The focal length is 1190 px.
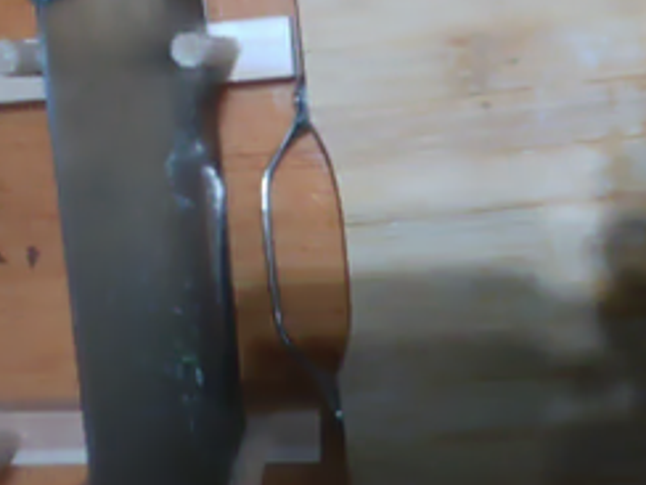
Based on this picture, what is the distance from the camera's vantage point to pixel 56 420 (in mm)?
403

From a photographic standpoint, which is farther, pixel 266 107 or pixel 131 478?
pixel 266 107

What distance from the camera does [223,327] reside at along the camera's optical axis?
0.402m

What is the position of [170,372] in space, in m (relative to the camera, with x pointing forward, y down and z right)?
(0.363, 0.039, -0.046)

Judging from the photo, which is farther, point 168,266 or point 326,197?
point 326,197

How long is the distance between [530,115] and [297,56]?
0.078 meters

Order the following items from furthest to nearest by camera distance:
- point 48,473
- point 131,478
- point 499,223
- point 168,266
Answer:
point 48,473, point 499,223, point 168,266, point 131,478

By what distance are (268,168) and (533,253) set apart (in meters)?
0.093

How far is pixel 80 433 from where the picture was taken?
15.83 inches

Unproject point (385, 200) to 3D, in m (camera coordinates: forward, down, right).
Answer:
(0.391, -0.014, 0.020)

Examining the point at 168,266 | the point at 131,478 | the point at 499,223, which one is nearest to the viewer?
the point at 131,478

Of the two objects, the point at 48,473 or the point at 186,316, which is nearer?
the point at 186,316

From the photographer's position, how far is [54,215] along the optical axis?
412mm

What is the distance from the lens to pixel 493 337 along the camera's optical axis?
0.397m

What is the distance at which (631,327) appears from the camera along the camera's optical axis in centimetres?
39.5

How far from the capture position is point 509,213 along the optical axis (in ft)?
1.282

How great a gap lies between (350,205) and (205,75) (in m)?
0.063

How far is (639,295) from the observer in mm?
393

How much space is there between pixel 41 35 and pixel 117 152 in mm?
42

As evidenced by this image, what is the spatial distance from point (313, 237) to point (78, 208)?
10.9 centimetres

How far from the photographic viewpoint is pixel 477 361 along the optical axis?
0.398 metres

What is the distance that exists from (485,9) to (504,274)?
0.086 metres

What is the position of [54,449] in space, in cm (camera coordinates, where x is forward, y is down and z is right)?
(40.1, 6.9, -9.0)
